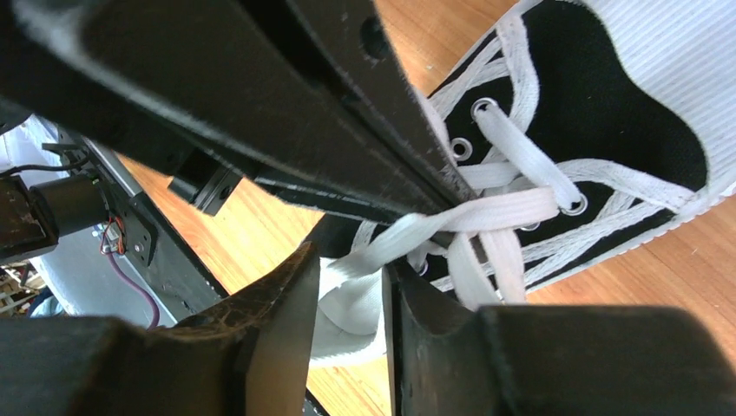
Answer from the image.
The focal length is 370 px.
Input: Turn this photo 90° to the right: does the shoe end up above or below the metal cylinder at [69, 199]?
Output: below
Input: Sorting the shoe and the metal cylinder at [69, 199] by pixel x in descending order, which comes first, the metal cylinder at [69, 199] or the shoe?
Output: the shoe
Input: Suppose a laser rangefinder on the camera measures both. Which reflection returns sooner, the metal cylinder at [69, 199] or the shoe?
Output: the shoe
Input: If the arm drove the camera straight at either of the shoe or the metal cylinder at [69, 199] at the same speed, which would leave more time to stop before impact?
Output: the metal cylinder
